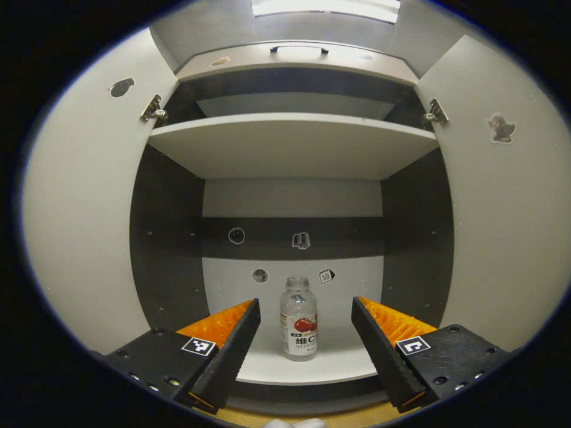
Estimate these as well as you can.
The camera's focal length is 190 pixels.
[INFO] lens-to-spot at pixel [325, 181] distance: 466 mm.
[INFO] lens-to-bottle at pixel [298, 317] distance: 248 mm.
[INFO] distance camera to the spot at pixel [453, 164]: 189 mm.
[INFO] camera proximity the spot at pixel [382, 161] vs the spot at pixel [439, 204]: The spot at pixel [439, 204].
